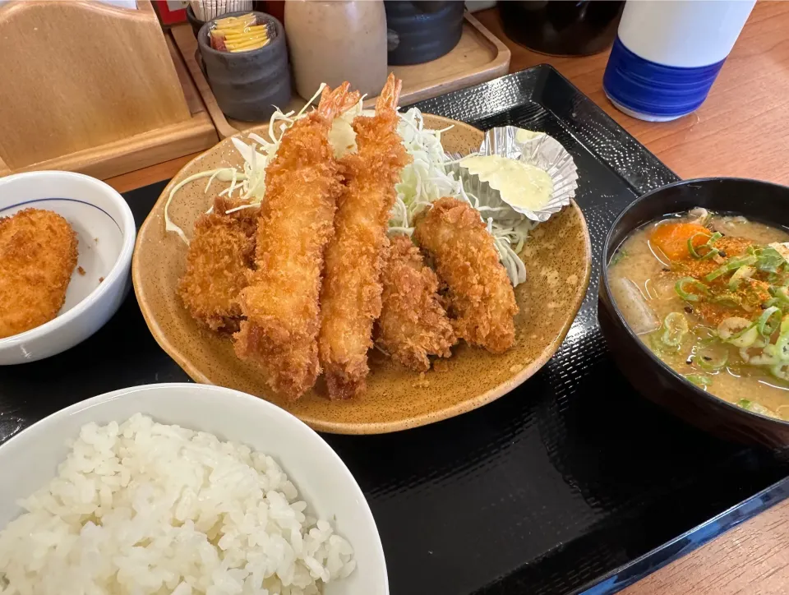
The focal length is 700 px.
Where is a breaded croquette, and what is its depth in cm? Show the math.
Location: (470, 274)
Opposite edges: (439, 200), (501, 352)
Size in pixels = √((501 − 439)² + (352 − 200)²) = 164 px
True size ≈ 8.2 cm
Distance from the camera = focal length × true size ÷ size in pixels = 700 × 8.2 ÷ 164 = 35.0 cm
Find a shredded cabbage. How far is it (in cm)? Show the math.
Location: (411, 182)
Opposite edges: (181, 182), (532, 224)
Size in pixels = √((532 − 181)² + (224 − 182)²) = 354 px
True size ≈ 20.1 cm
Distance from the camera = focal length × true size ÷ size in pixels = 700 × 20.1 ÷ 354 = 39.7 cm
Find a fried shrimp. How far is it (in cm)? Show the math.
Location: (360, 246)
Opposite edges: (335, 397), (389, 76)
Size in pixels = √((389 − 335)² + (397 − 76)²) = 326 px
True size ≈ 15.9 cm
Distance from the camera = focal length × true size ÷ size in pixels = 700 × 15.9 ÷ 326 = 34.1 cm
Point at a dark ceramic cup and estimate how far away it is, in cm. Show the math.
Location: (248, 73)
Opposite edges: (228, 13), (265, 119)
Size in pixels = √((265 − 228)² + (119 − 13)²) = 112 px
True size ≈ 7.5 cm
Distance from the camera = focal length × true size ÷ size in pixels = 700 × 7.5 ÷ 112 = 46.9 cm
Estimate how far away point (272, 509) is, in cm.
26.3
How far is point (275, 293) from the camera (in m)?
0.32
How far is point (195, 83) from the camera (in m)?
0.51
